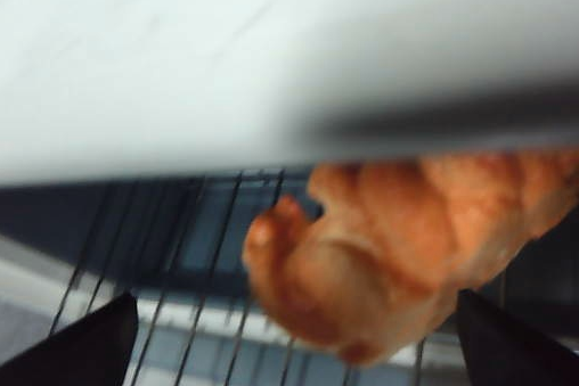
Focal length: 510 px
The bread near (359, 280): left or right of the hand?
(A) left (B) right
B

